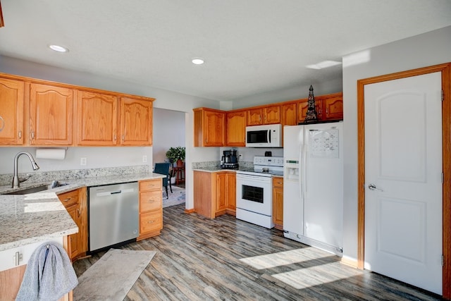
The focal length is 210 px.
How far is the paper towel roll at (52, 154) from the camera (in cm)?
283.6
